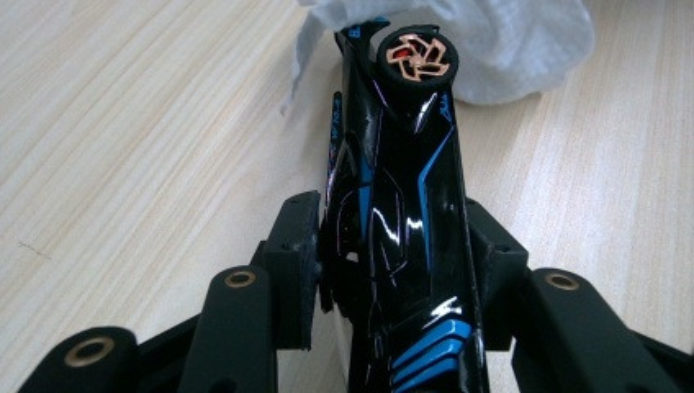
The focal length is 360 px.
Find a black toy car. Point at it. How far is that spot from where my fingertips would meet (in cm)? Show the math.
Where the fingertips would meet: pixel (377, 220), depth ~ 11.4 cm
Black toy car: pixel (393, 236), depth ~ 7.4 cm
Ahead = object depth - fingertip depth = 7.4 - 11.4 = -4.0 cm
Right of the fingertips ~ 0.0 cm
Down from the fingertips ~ 0.1 cm
Straight-line distance = sqrt(ahead**2 + right**2 + down**2) = sqrt((-4.0)**2 + 0.0**2 + 0.1**2) = 4.0 cm
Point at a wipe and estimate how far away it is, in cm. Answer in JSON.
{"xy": [521, 40], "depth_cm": 14.2}
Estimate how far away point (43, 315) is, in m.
0.14
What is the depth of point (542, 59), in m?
0.15
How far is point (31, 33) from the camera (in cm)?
21.3
